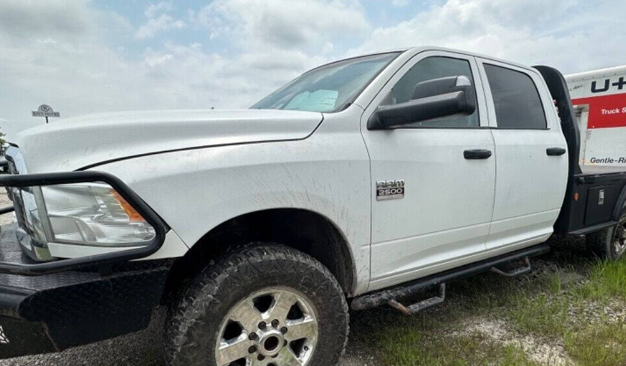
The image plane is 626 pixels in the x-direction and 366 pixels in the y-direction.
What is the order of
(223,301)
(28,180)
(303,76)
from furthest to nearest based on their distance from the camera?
(303,76)
(223,301)
(28,180)

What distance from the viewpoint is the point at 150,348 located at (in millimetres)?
2608

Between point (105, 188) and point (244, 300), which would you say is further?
point (244, 300)

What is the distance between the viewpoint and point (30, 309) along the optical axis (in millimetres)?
1458

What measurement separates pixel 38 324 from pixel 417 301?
268 cm

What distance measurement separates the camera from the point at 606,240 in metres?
4.17

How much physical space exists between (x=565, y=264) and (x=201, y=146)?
435 cm

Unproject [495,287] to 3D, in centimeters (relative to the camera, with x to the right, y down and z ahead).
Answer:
(167, 96, 374)

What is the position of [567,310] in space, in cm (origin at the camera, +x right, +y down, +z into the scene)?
(200, 100, 320)

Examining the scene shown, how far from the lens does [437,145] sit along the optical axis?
8.05 feet

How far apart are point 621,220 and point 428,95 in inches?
139

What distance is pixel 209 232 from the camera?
1921mm

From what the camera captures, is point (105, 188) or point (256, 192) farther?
point (256, 192)

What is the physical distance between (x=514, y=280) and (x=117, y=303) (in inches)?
144

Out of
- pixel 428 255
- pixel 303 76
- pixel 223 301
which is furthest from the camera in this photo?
pixel 303 76

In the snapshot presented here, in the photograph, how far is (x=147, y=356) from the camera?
2497 mm

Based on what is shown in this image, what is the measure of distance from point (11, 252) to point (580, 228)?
4.28 m

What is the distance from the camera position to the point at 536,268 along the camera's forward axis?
4.36m

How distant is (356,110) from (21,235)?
173 centimetres

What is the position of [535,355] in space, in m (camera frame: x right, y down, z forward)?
(1.40, 1.08, 2.56)

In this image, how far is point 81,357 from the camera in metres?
2.53

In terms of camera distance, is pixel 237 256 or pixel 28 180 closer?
pixel 28 180

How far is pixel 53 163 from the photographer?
5.07ft
